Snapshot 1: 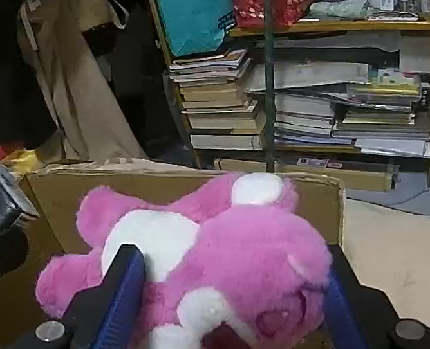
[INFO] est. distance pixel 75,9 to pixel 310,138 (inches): 28.3
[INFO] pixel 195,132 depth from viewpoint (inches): 44.5
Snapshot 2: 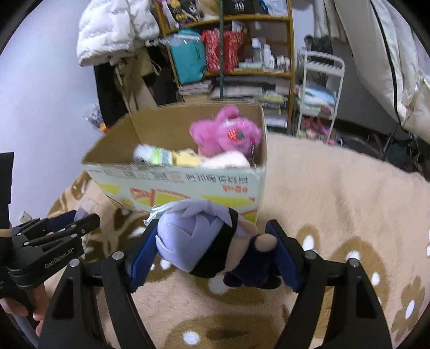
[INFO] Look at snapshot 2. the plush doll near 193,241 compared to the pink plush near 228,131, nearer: plush doll
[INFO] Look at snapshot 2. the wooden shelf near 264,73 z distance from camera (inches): 28.6
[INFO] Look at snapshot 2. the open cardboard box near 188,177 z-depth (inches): 6.1
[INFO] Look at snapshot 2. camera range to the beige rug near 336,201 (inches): 8.5
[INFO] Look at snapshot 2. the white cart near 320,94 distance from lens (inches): 24.2
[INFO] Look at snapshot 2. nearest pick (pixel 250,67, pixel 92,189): pixel 92,189
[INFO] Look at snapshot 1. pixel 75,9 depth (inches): 37.7
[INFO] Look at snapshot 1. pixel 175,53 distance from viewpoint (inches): 38.5
